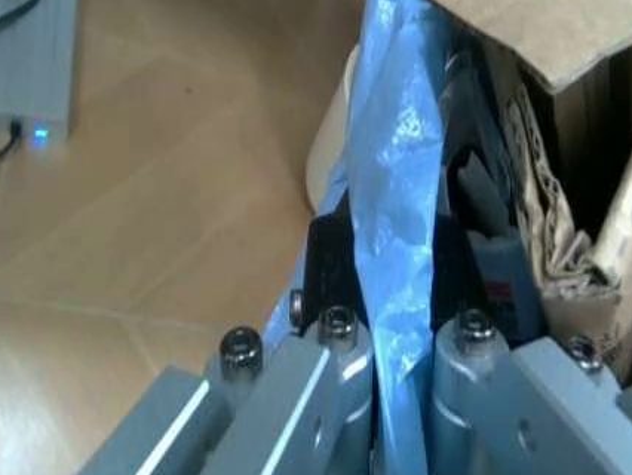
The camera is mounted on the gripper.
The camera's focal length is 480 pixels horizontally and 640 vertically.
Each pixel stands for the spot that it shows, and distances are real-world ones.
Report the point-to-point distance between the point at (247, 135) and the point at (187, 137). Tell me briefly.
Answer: Roughly 113 mm in a straight line.
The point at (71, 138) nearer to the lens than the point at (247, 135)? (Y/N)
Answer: Y
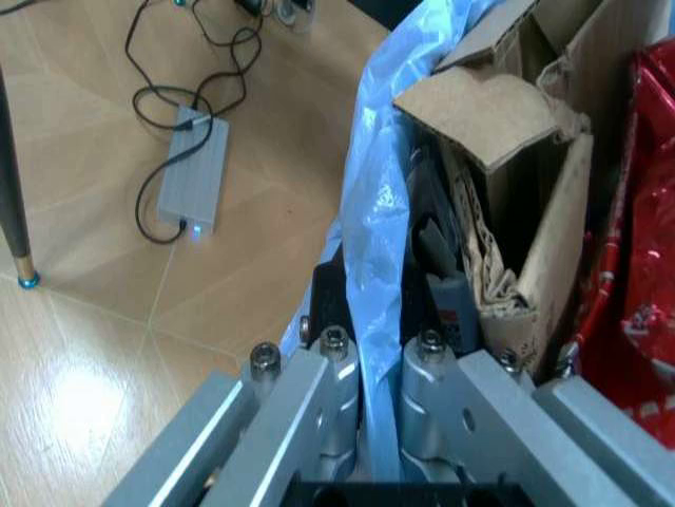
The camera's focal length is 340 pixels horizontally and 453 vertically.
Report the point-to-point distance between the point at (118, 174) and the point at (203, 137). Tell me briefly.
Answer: Roughly 207 mm in a straight line.
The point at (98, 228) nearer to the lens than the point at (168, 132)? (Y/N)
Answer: Y
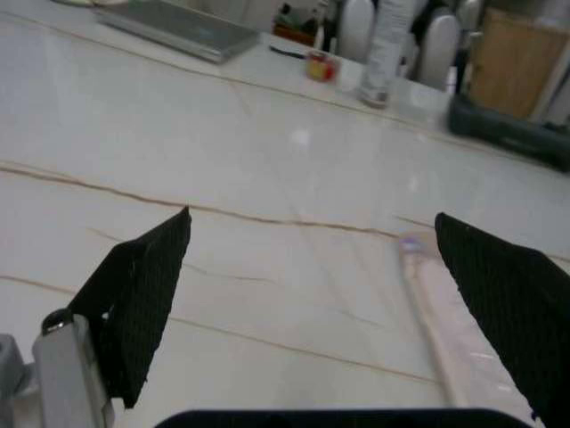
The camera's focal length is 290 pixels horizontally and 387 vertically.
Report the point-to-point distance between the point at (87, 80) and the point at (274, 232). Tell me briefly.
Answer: Roughly 321 mm in a straight line.
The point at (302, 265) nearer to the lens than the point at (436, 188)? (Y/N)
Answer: Y
